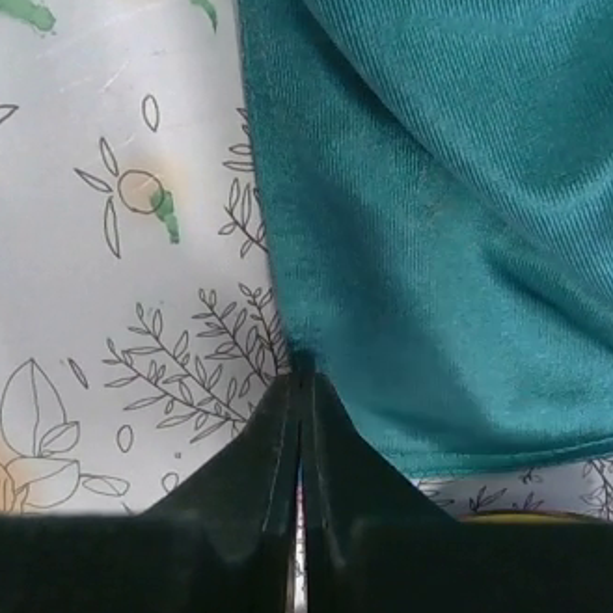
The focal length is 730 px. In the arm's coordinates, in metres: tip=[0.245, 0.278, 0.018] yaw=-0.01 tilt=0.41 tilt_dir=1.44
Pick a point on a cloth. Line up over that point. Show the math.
Cloth: at (574, 86)
Where the gripper would land: (300, 379)
Offset right in the image ≈ 0.036 m
Offset up in the image ≈ 0.064 m
Image right, in the arm's axes = (cos(yaw), sin(yaw)) = (cos(-0.01), sin(-0.01)) = (1.000, -0.010)
Image up, in the arm's axes = (-sin(yaw), cos(yaw)) = (0.010, 1.000)
Move = offset right * image right + offset up * image up = 0.036 * (1.000, -0.010) + 0.064 * (0.010, 1.000) = (0.037, 0.064) m
New position = tip + move = (0.245, 0.278) + (0.037, 0.064) = (0.282, 0.342) m
Length of the move = sqrt(0.037^2 + 0.064^2) = 0.074 m
Already lined up (within 0.02 m)? 0.074 >= 0.02, so no
